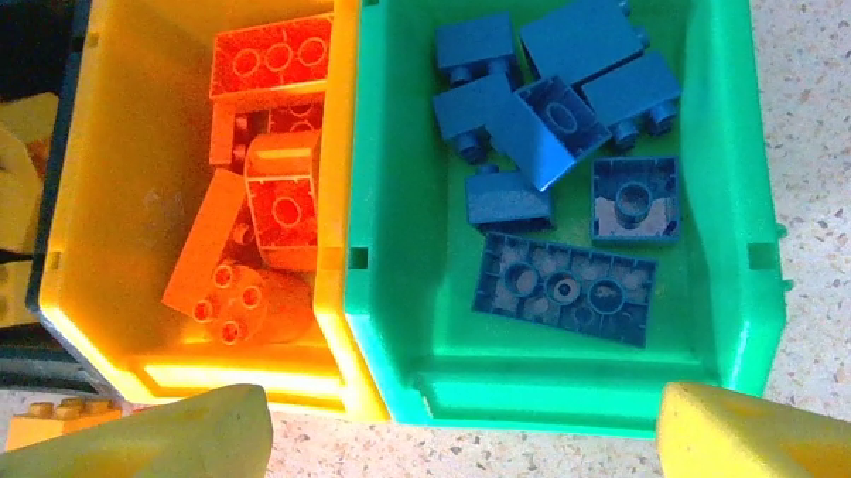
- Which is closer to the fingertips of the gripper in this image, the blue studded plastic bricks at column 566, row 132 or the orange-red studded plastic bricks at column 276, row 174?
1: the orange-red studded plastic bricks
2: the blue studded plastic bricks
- 2
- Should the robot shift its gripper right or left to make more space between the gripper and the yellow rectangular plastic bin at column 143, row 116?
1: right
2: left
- 1
